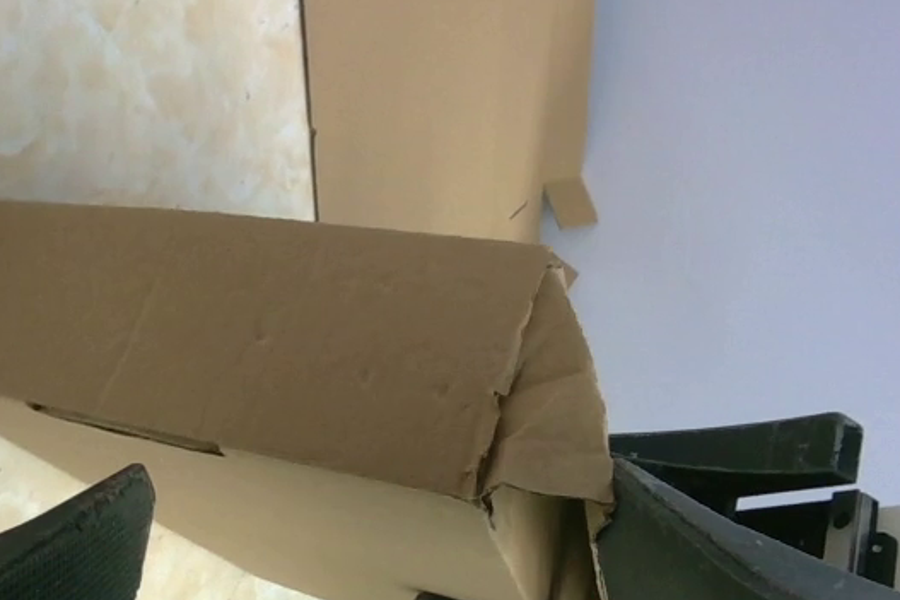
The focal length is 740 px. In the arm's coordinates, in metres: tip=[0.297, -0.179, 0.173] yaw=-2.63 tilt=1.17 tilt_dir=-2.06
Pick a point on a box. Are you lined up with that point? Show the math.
Box: at (333, 373)
Spot straight below the gripper: (297, 460)
Offset right in the picture ≈ 0.013 m
Offset up in the picture ≈ 0.017 m
Picture right, in the arm's axes = (cos(yaw), sin(yaw)) = (cos(-2.63), sin(-2.63)) = (-0.872, -0.490)
Picture up, in the arm's axes = (-sin(yaw), cos(yaw)) = (0.490, -0.872)
Move = offset right * picture right + offset up * picture up = 0.013 * (-0.872, -0.490) + 0.017 * (0.490, -0.872) = (-0.003, -0.021) m
New position = tip + move = (0.297, -0.179) + (-0.003, -0.021) = (0.294, -0.200) m
Length of the move = sqrt((-0.003)^2 + (-0.021)^2) = 0.021 m
Lined up (within 0.02 m)? 0.021 >= 0.02, so no
